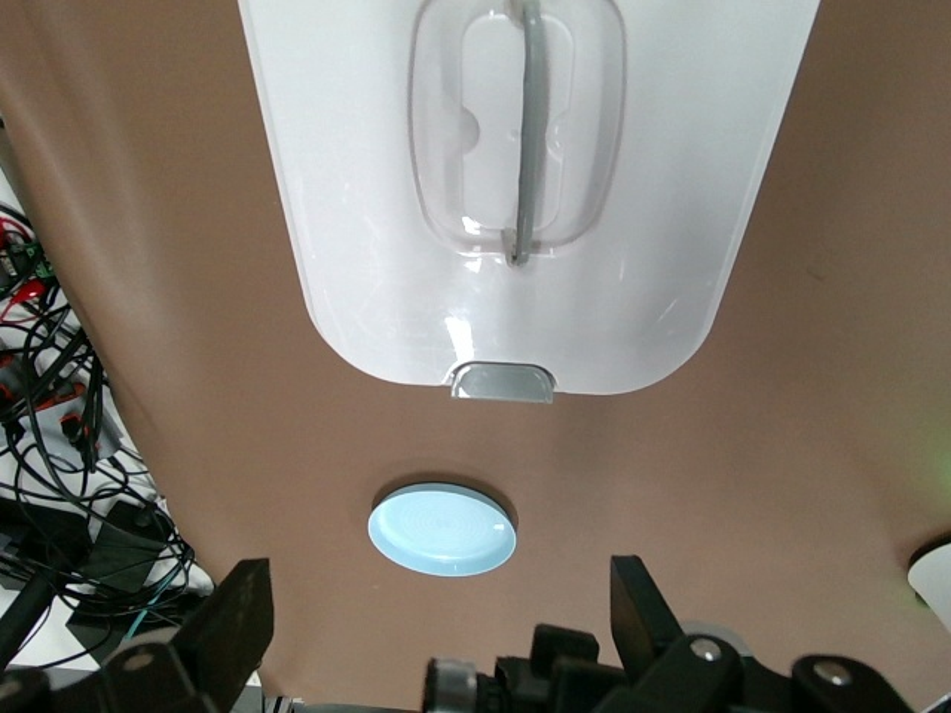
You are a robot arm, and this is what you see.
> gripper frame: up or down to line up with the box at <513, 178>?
It's up.
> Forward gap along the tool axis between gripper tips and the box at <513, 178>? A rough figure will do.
13 cm from the fingertips.
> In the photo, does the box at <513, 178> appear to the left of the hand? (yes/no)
No.
